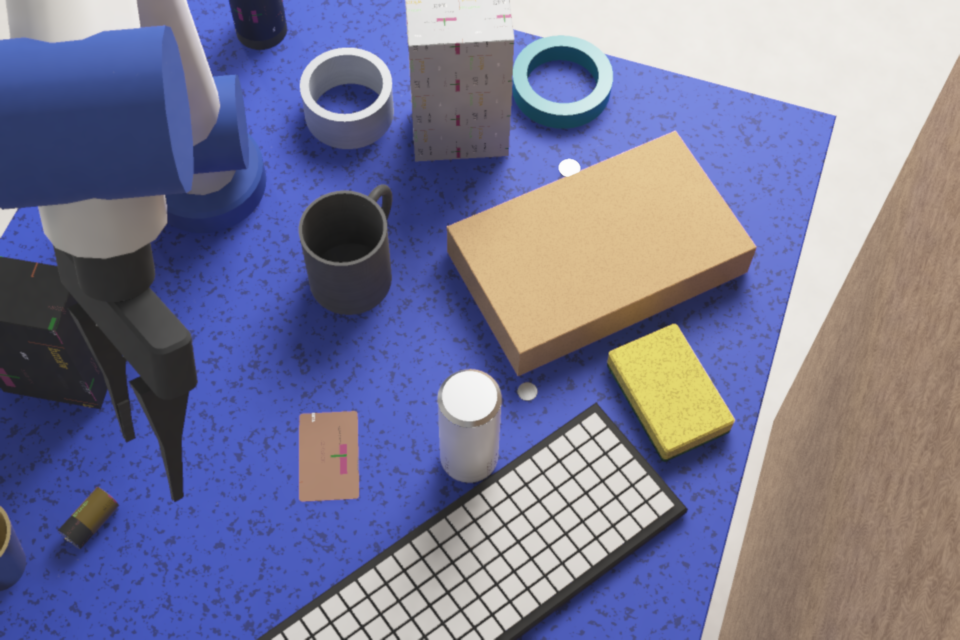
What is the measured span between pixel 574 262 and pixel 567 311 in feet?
0.175

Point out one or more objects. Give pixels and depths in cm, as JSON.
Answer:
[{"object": "battery", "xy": [88, 517], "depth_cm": 116.7}, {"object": "coin", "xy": [569, 167], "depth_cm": 137.2}]

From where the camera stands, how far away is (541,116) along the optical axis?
4.550 ft

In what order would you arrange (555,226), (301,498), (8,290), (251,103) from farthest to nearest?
(251,103)
(555,226)
(301,498)
(8,290)

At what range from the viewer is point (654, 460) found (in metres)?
1.224

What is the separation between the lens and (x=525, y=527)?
3.856 ft

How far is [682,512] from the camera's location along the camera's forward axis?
46.76 inches

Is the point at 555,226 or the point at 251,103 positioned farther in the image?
the point at 251,103

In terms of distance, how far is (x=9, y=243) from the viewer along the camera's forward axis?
1.325m

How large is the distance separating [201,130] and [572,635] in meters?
0.557

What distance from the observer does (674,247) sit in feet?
4.180

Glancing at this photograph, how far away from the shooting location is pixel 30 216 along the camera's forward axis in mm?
1340

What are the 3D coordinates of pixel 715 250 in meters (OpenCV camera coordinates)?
(0.224, -0.066, 1.273)

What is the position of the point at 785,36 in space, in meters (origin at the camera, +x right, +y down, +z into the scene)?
(0.555, -0.515, 2.429)

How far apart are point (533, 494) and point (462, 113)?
381 mm

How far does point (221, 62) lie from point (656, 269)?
0.527 metres

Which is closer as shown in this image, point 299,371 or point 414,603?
point 414,603

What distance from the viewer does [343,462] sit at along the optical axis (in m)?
1.220
